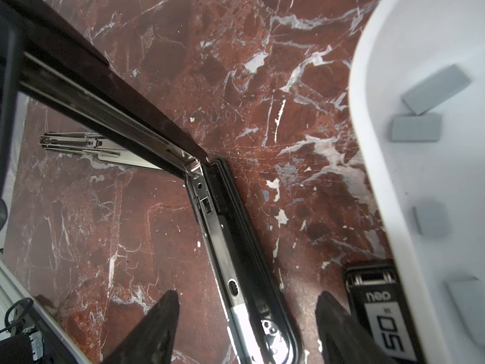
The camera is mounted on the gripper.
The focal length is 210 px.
The metal magazine at (93, 146) sits 24.5 centimetres from the gripper's fingertips.
From the end effector fingertips to the white label at (376, 311) it is 6.1 centimetres.
